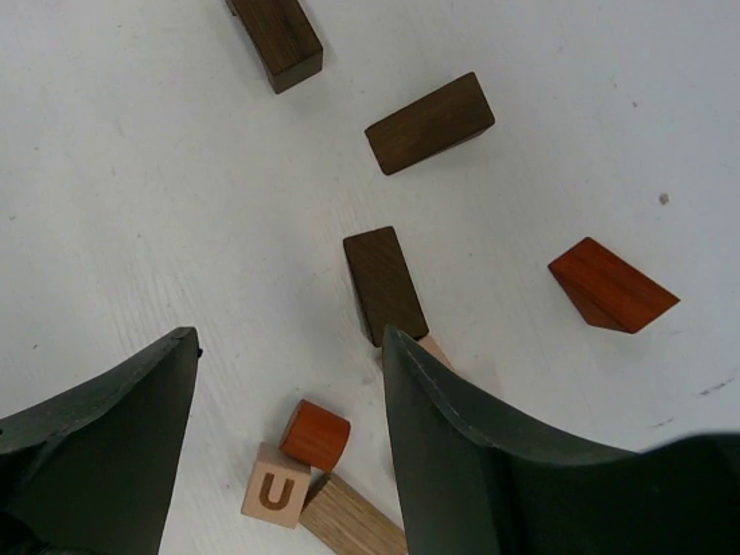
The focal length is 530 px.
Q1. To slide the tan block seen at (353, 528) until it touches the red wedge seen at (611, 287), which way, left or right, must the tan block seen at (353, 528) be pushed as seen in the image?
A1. Right

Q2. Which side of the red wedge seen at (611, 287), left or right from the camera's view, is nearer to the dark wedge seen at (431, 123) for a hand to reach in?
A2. Left

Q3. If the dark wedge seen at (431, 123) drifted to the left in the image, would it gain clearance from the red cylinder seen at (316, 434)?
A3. No

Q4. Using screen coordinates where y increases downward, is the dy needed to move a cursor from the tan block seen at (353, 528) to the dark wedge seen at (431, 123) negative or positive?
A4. Negative

